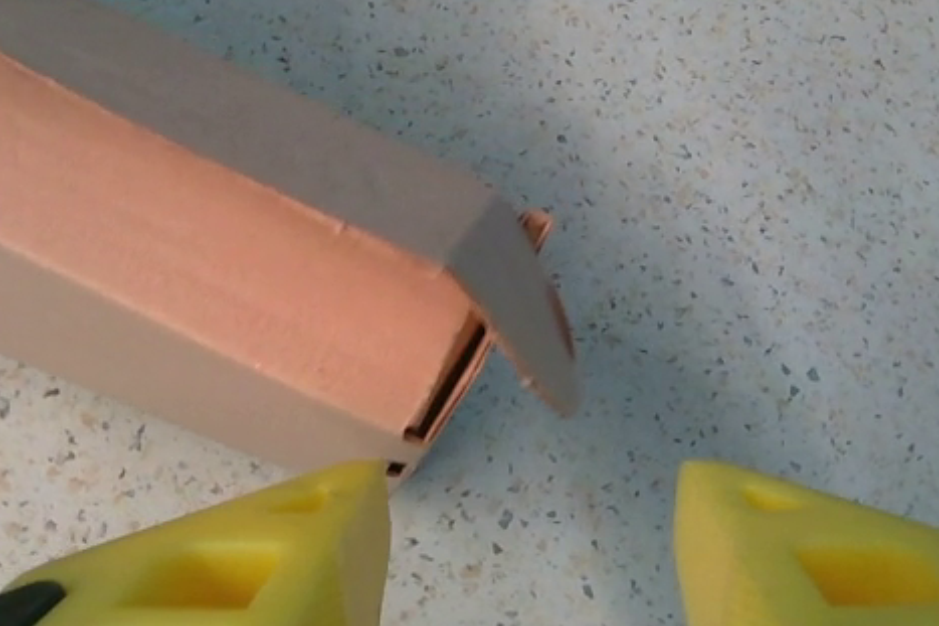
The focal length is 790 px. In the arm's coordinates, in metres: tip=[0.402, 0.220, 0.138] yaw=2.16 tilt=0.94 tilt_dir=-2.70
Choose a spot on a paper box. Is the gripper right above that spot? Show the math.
Paper box: at (111, 208)
Going straight down, the gripper lands at: (433, 557)
Gap right in the image ≈ -0.058 m
Gap up in the image ≈ 0.040 m
Image right, in the arm's axes = (cos(yaw), sin(yaw)) = (cos(2.16), sin(2.16)) = (-0.556, 0.831)
Image up, in the arm's axes = (-sin(yaw), cos(yaw)) = (-0.831, -0.556)
Move = gap right × image right + gap up × image up = -0.058 × (-0.556, 0.831) + 0.040 × (-0.831, -0.556) = (-0.001, -0.070) m
Target = tip + move = (0.402, 0.220) + (-0.001, -0.070) = (0.401, 0.150) m
Distance to move = √((-0.001)² + (-0.070)²) = 0.070 m
Lined up (within 0.02 m)? 0.070 ≥ 0.02, so no
